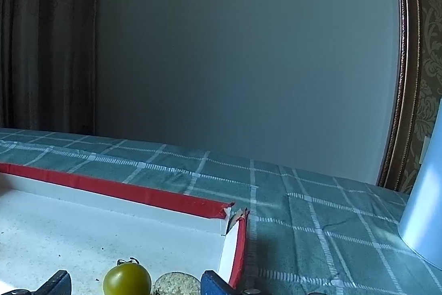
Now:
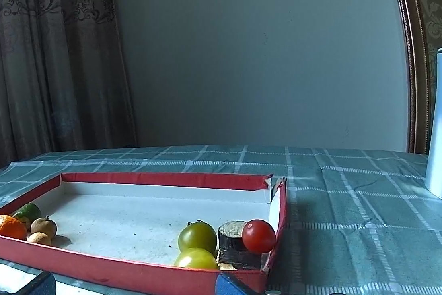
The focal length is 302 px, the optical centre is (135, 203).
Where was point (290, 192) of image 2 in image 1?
[250, 223]
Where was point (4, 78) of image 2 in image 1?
out of view
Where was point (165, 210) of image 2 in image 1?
[100, 227]
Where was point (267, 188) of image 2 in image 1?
[224, 218]
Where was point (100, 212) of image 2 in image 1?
[28, 217]
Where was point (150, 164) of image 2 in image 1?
[98, 160]
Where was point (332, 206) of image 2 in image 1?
[296, 248]
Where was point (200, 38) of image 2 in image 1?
[180, 28]
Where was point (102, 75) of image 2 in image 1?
[70, 50]
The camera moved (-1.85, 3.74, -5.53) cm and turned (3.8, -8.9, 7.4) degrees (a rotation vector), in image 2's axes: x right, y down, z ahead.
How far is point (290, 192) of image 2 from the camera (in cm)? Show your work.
Match in image 1: (250, 223)
Lens distortion: too large to triangulate
Estimated depth ≈ 36.1 cm
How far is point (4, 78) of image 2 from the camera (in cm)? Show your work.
Match in image 1: out of view, so can't triangulate
Estimated depth ≈ 92.9 cm
